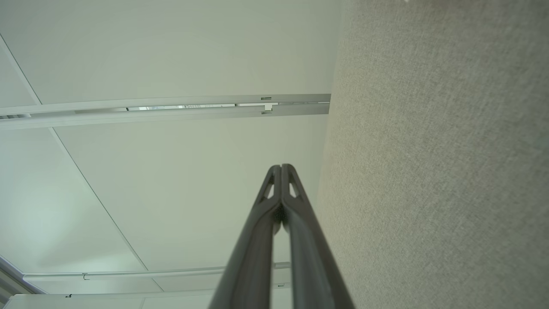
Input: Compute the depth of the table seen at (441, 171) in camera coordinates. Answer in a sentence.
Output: The camera sees the table seen at (441, 171) at a depth of 0.149 m.
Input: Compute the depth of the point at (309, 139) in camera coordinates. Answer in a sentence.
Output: The camera sees the point at (309, 139) at a depth of 0.811 m.
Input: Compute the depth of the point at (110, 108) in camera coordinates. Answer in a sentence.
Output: The camera sees the point at (110, 108) at a depth of 0.695 m.
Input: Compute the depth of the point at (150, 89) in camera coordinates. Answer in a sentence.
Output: The camera sees the point at (150, 89) at a depth of 0.671 m.
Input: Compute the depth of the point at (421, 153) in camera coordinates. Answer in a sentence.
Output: The camera sees the point at (421, 153) at a depth of 0.167 m.
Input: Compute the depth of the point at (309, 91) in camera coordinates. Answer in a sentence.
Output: The camera sees the point at (309, 91) at a depth of 0.721 m.
